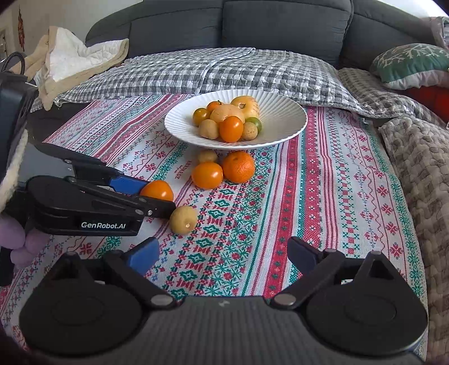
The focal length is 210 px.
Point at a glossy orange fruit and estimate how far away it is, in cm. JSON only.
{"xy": [239, 169], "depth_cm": 22.9}
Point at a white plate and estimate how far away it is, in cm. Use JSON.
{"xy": [283, 118], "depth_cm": 30.4}
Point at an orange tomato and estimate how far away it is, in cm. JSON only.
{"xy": [231, 127], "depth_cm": 25.8}
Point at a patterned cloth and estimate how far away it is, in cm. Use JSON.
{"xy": [328, 186], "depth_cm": 22.7}
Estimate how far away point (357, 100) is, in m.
0.399
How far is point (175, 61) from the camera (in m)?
0.529
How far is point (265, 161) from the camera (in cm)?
26.9
